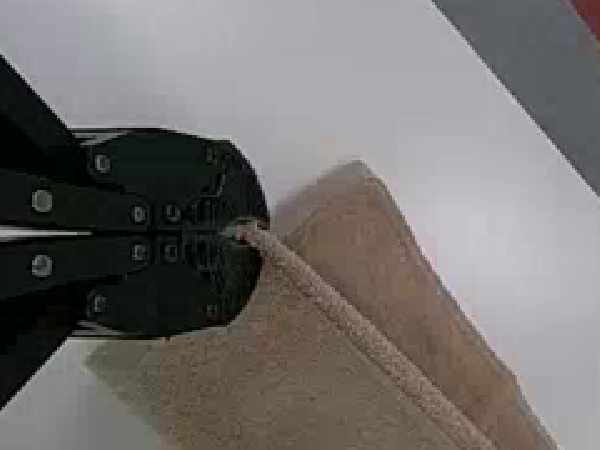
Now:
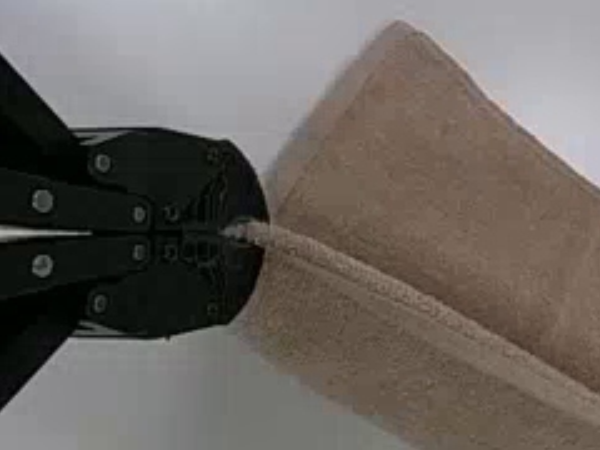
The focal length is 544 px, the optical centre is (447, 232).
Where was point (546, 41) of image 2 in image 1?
[438, 185]
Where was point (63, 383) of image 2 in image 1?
out of view
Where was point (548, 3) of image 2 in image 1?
[450, 148]
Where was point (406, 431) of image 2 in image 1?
out of view
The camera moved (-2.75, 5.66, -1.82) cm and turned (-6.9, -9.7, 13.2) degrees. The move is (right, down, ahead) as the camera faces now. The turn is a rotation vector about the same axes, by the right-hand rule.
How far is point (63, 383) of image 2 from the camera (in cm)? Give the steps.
Match in image 1: out of view, so can't triangulate
Depth ≈ 23.1 cm
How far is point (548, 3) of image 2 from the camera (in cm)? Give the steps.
Match in image 1: (450, 148)
Lens distortion: small
With the camera's turn undone = (450, 148) rotated by (6.9, 9.7, -13.2) degrees = (516, 69)
Shift in y = 69 − 3 = 66 px
Pixels from centre = 69 − 232 = -163 px
Depth = (focal length × move down − pixels from centre × move ahead) / shift = (544 × 5.66 − (-163) × (-1.82)) / 66 = (3079.04 − 296.66) / 66 = 2782.38 / 66 = 42.2 cm
